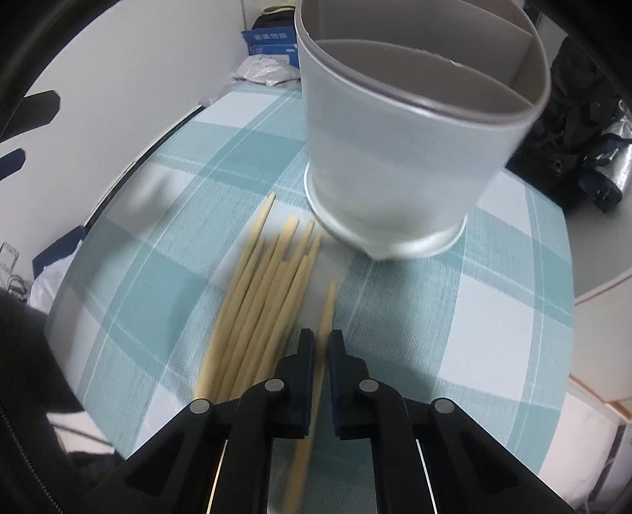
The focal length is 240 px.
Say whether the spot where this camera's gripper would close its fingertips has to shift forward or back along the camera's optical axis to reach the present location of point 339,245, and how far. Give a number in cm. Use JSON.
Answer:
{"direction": "forward", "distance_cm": 2.0}

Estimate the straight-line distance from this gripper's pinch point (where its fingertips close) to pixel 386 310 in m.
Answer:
0.04

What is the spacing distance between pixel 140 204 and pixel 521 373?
322mm

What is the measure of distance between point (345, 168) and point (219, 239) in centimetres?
9.6

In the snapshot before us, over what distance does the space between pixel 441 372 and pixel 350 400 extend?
7.6 centimetres

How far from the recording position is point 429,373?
0.391 ft

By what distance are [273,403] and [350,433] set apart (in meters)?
0.03

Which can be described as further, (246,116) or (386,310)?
(246,116)

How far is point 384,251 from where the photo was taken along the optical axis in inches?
5.28

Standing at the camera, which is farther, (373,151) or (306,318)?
(306,318)

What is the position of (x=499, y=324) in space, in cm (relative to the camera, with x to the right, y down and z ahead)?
(11.9, 3.3, 12.9)

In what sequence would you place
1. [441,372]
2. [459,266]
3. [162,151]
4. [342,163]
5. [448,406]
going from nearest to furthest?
1. [448,406]
2. [342,163]
3. [441,372]
4. [459,266]
5. [162,151]

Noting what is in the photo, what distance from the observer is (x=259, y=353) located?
0.398 feet

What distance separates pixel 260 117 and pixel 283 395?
0.802ft

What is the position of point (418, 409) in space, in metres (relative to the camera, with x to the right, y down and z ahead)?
(0.031, 0.044, 0.067)

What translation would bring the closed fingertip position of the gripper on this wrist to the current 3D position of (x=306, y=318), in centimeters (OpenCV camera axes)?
(-1.0, -1.3, 0.2)

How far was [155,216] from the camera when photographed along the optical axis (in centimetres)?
15.6

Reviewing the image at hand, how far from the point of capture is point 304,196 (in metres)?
0.16

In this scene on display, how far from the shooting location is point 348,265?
144 mm

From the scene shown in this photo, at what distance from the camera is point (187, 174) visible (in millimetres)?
172

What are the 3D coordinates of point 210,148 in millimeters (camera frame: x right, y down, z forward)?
(-103, -116, 185)

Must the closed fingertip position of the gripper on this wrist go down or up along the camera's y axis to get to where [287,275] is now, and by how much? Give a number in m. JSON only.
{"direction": "up", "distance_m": 0.036}

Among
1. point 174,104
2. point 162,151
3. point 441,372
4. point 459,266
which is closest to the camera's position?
point 441,372

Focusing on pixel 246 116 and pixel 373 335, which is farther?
pixel 246 116

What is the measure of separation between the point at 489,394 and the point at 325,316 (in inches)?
4.59

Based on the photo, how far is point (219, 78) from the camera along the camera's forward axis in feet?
2.55

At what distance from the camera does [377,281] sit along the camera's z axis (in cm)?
14.0
